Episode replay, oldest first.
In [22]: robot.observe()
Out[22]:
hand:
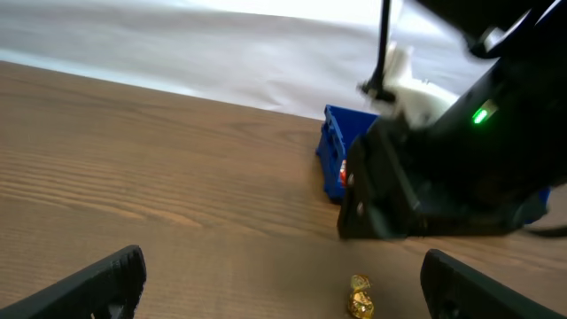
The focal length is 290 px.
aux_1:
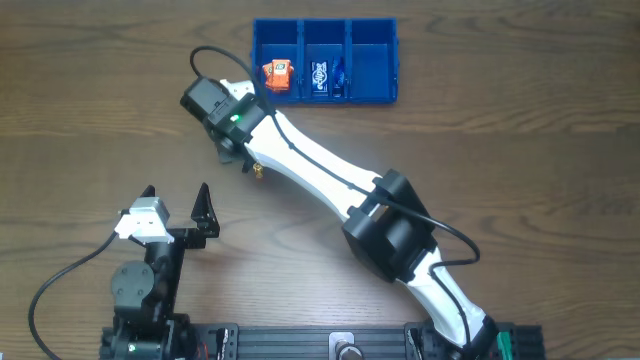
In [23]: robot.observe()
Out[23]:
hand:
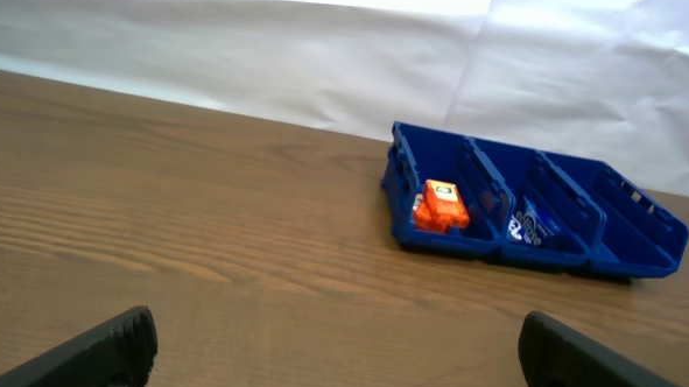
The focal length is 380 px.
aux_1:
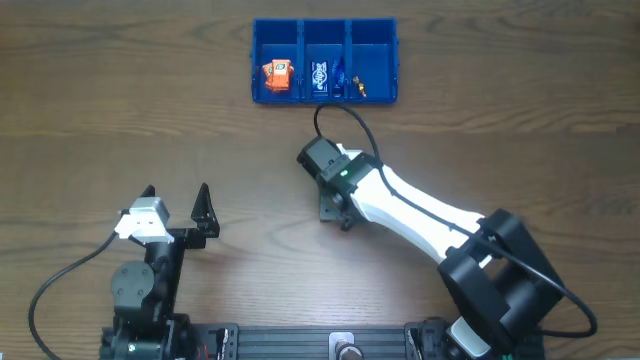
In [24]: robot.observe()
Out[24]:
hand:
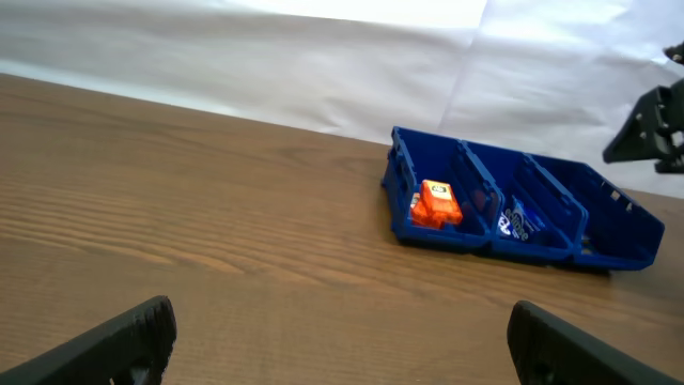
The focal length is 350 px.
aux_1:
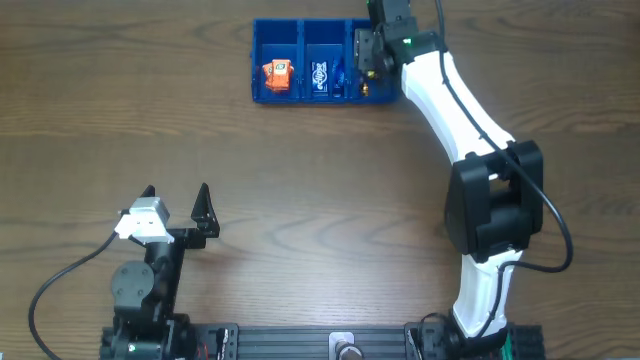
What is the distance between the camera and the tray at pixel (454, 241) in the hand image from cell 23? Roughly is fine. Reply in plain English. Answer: In camera coordinates, the tray at pixel (454, 241) in the hand image from cell 23 has a depth of 386 mm.
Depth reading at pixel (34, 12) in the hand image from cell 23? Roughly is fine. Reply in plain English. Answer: Pixel (34, 12) in the hand image from cell 23 appears at a camera distance of 510 mm.
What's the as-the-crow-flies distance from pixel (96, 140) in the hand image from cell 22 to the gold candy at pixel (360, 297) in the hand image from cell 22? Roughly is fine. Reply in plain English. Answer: The distance from pixel (96, 140) in the hand image from cell 22 to the gold candy at pixel (360, 297) in the hand image from cell 22 is 399 mm.
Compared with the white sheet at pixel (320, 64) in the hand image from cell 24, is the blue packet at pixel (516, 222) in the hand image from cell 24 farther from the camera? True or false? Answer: false
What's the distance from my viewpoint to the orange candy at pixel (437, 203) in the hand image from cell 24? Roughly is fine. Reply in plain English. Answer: The camera sees the orange candy at pixel (437, 203) in the hand image from cell 24 at a depth of 403 mm.
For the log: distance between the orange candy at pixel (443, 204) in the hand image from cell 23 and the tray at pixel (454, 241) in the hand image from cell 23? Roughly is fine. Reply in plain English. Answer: A straight line from the orange candy at pixel (443, 204) in the hand image from cell 23 to the tray at pixel (454, 241) in the hand image from cell 23 would be 44 mm long.
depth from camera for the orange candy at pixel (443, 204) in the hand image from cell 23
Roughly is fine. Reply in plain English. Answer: The distance between the lens and the orange candy at pixel (443, 204) in the hand image from cell 23 is 410 mm.
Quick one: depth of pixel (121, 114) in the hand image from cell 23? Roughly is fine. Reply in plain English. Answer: From where the picture was taken, pixel (121, 114) in the hand image from cell 23 is about 516 mm away.
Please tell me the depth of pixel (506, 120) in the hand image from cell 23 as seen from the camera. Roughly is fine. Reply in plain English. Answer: The z-distance from the camera to pixel (506, 120) in the hand image from cell 23 is 634 mm.
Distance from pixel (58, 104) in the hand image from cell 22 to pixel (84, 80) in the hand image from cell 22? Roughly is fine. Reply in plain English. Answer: The 3D distance between pixel (84, 80) in the hand image from cell 22 and pixel (58, 104) in the hand image from cell 22 comes to 117 mm.
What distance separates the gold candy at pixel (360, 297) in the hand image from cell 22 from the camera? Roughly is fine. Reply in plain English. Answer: The depth of the gold candy at pixel (360, 297) in the hand image from cell 22 is 263 mm.
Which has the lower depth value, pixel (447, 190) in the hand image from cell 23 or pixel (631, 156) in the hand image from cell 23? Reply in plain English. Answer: From the camera's viewpoint, the closer of pixel (447, 190) in the hand image from cell 23 and pixel (631, 156) in the hand image from cell 23 is pixel (447, 190) in the hand image from cell 23.
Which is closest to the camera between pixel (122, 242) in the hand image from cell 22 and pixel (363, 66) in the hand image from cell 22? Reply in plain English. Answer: Weighing pixel (122, 242) in the hand image from cell 22 against pixel (363, 66) in the hand image from cell 22 for camera distance, the nearer is pixel (122, 242) in the hand image from cell 22.
